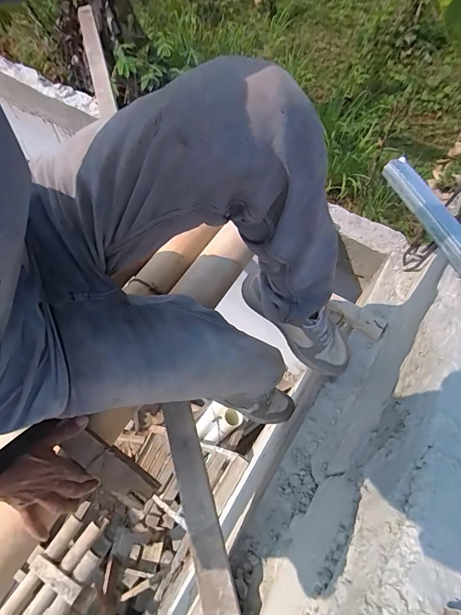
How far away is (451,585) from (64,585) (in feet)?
6.448

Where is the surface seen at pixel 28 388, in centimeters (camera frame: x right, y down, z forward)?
(-24.1, 9.6, 42.8)

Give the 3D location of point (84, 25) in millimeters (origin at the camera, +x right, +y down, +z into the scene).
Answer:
(-465, -902, 1150)

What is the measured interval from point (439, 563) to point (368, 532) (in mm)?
65

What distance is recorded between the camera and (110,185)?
1.122 feet

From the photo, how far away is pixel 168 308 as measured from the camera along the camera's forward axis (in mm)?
537

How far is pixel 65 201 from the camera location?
0.384 metres

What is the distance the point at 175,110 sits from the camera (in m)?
0.276

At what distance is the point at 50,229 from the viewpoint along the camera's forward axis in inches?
16.25

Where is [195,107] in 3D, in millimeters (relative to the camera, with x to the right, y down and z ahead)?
(-26, -150, 269)

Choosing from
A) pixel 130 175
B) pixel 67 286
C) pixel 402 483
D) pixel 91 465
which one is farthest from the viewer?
pixel 91 465

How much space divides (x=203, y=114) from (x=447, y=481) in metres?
0.403

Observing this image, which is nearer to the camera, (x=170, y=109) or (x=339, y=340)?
(x=170, y=109)

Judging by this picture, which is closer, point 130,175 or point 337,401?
point 130,175

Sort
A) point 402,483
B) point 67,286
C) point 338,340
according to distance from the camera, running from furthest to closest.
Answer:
point 338,340 → point 67,286 → point 402,483

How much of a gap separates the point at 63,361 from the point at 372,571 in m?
0.392

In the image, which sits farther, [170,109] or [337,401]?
[337,401]

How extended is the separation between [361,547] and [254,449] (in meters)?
1.732

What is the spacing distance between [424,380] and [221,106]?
1.315ft

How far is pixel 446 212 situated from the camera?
58.2 centimetres

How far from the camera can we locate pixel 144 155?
0.988 feet

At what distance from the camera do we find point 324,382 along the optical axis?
2.497 feet

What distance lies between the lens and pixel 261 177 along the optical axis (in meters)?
0.295
